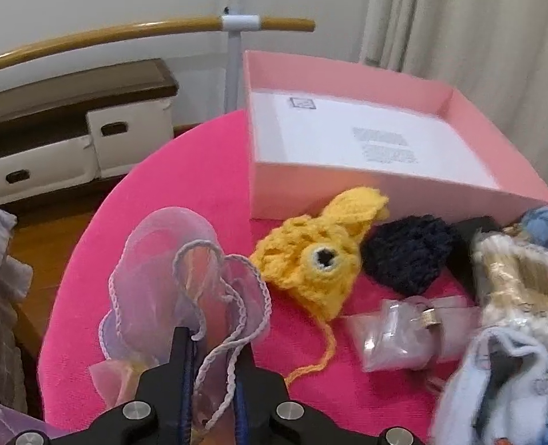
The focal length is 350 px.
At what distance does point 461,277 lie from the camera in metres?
0.256

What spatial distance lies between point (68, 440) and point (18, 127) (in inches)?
53.23

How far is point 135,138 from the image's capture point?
4.258 ft

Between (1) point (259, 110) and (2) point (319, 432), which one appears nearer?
(2) point (319, 432)

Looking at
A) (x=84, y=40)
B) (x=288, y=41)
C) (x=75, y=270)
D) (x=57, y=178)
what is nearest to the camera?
(x=75, y=270)

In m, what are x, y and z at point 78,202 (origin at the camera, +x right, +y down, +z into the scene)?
(-0.835, -0.099, 1.420)

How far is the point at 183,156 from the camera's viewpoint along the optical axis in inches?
12.67

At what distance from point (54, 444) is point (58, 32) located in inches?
61.57

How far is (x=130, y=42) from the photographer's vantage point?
1325 millimetres

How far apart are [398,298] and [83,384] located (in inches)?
7.94

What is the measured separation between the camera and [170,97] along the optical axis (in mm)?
1247

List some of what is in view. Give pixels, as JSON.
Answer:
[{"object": "sheer drawstring pouch", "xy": [175, 286]}]

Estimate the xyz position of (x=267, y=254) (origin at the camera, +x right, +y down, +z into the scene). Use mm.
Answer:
(-4, 20, 229)

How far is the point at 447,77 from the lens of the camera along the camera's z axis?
1279mm

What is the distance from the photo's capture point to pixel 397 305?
216mm

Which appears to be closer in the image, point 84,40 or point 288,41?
point 84,40

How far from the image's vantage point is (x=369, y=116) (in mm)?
434
